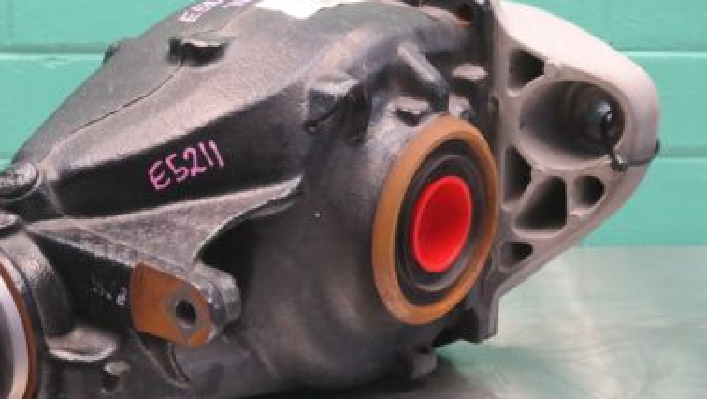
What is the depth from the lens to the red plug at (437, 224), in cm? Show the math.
Edges: (449, 174), (433, 275)
Actual size across the view ≈ 5.5 cm
Size in pixels = √((449 - 433)² + (275 - 174)²) = 102 px
Focal length ≈ 1300 px
Depth = focal length × actual size / size in pixels = 1300 × 5.5 / 102 = 70.1 cm
